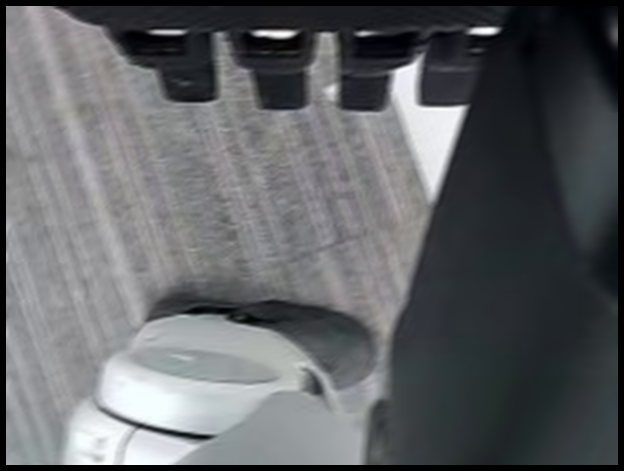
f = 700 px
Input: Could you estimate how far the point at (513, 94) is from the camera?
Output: The depth of the point at (513, 94) is 5.3 cm.
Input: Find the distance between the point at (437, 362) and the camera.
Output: The distance from the camera to the point at (437, 362) is 6.7 cm.
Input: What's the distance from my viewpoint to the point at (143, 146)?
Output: The camera sees the point at (143, 146) at a depth of 60.6 cm.
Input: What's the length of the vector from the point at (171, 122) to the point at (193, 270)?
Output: Going straight from the point at (171, 122) to the point at (193, 270) covers 13.0 cm.
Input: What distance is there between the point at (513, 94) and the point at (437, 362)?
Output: The real-world distance between the point at (513, 94) and the point at (437, 362) is approximately 2.7 cm.
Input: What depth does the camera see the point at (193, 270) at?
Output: The range from the camera to the point at (193, 270) is 60.4 cm.
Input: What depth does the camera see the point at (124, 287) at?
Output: The point at (124, 287) lies at roughly 60.4 cm from the camera.
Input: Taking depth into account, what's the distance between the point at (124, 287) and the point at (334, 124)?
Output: Taking depth into account, the point at (124, 287) and the point at (334, 124) are 22.8 cm apart.
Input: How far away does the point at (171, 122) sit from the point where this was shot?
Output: From the viewpoint of this photo, the point at (171, 122) is 60.6 cm away.
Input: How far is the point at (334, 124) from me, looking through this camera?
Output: Along the camera's viewing axis, the point at (334, 124) is 60.4 cm out.
